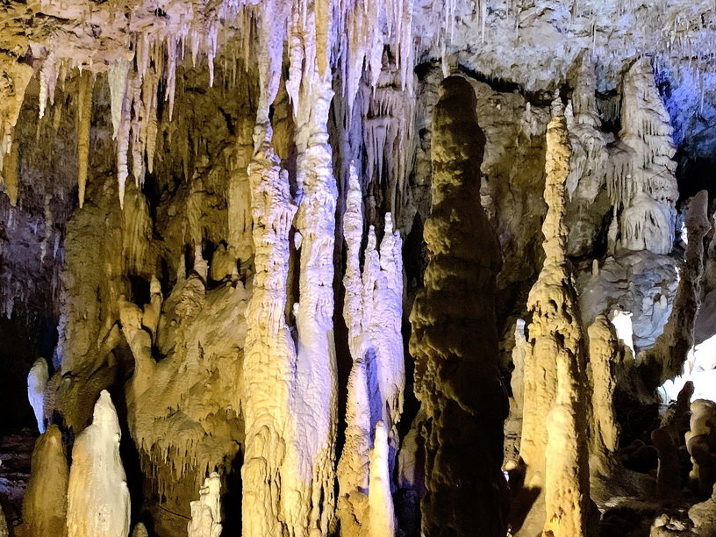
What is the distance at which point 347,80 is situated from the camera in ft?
35.0

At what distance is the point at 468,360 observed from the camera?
360 centimetres

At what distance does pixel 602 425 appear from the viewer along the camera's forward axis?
25.9ft

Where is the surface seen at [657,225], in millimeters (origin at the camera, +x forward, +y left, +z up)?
(14713, -5776, 829)

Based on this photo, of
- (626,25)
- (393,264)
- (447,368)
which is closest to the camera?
(447,368)

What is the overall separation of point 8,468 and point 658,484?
384 inches

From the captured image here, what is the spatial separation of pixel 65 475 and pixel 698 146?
47.3ft

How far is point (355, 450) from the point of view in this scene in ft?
30.2

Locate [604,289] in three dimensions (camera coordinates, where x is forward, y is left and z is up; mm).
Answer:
(14203, -4598, -391)

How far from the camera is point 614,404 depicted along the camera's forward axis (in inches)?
322

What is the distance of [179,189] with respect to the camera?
1330 centimetres

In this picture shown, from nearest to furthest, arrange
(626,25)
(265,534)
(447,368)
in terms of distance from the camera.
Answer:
(447,368) < (265,534) < (626,25)

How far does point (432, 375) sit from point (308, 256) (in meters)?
6.31

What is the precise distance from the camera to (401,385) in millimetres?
10917

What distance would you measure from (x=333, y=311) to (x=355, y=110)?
3.67 meters

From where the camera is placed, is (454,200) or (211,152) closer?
(454,200)

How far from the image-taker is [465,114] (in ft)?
12.9

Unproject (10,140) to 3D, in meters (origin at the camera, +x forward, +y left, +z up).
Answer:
(8.74, 3.91, 1.43)

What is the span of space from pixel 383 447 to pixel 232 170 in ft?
18.2

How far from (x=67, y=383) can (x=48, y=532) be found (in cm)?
339

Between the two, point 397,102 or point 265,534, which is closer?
point 265,534

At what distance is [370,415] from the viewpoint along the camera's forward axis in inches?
396
